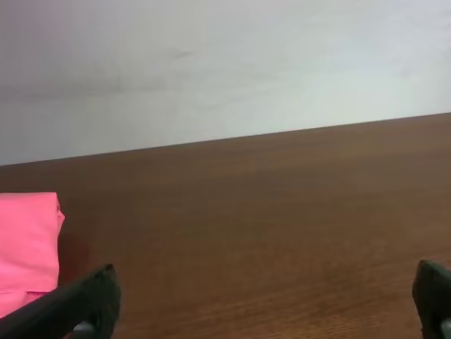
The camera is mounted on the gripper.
- Is the pink cloth at (14, 220) left or right of the robot hand?
= left
- The pink cloth at (14, 220): how far in front of the fingers, along the direction the hand points, in centimetres? Just the number.
= 19.3
